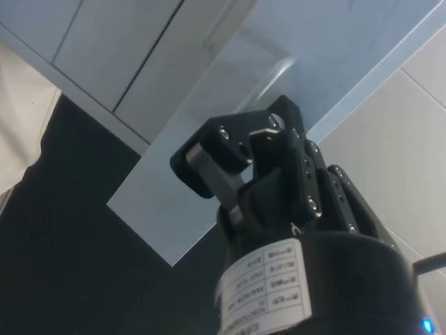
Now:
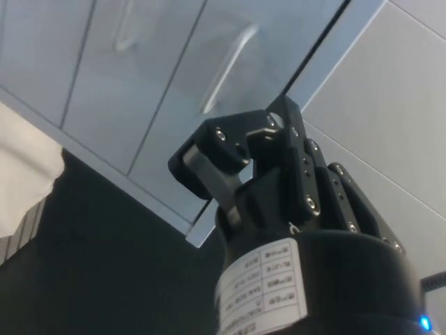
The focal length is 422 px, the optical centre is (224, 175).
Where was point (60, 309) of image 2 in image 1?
[21, 300]
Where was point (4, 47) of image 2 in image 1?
[69, 33]
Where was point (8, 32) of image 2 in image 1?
[78, 19]
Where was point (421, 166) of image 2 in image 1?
[366, 176]
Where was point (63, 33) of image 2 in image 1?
[138, 27]
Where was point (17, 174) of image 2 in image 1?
[1, 157]
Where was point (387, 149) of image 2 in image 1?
[337, 159]
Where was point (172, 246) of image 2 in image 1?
[134, 241]
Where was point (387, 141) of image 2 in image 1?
[338, 152]
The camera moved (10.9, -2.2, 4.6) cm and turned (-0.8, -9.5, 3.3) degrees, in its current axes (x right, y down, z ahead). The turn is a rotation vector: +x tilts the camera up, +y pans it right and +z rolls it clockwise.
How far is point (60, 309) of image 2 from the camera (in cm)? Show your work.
In image 1: (21, 300)
Lens distortion: small
Without the rotation = (21, 300) rotated by (0.8, 9.5, -3.3) degrees = (109, 295)
Disparity in x = 109 - 60 = 49 px
Pixels from centre = 109 - 224 = -115 px
Depth = (focal length * move right - pixels from centre * move ahead) / disparity = (422 * 10.9 - (-115) * 4.6) / 49 = (4599.8 - (-529)) / 49 = 5128.8 / 49 = 104.7 cm
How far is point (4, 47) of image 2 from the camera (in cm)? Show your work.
In image 1: (69, 33)
Lens distortion: small
Without the rotation = (69, 33) rotated by (0.8, 9.5, -3.3) degrees = (136, 40)
Disparity in x = 136 - 4 = 132 px
Pixels from centre = 136 - 224 = -88 px
Depth = (focal length * move right - pixels from centre * move ahead) / disparity = (422 * 10.9 - (-88) * 4.6) / 132 = (4599.8 - (-404.8)) / 132 = 5004.6 / 132 = 37.9 cm
